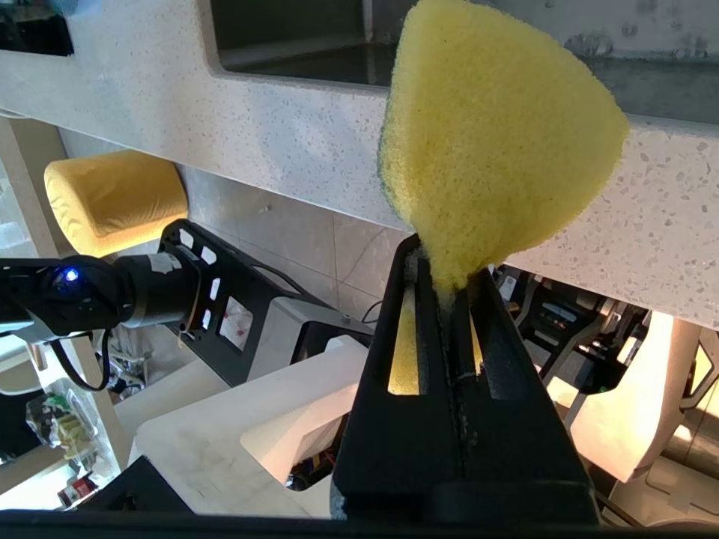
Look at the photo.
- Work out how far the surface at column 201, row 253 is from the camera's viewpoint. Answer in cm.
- roughly 61.7 cm
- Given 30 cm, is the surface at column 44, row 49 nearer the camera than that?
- no
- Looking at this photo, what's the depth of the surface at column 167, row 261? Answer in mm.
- roughly 593 mm
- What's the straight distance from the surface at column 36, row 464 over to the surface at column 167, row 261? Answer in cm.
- roughly 352.7 cm
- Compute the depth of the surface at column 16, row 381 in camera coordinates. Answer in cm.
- roughly 319.9 cm
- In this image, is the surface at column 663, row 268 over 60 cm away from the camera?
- no
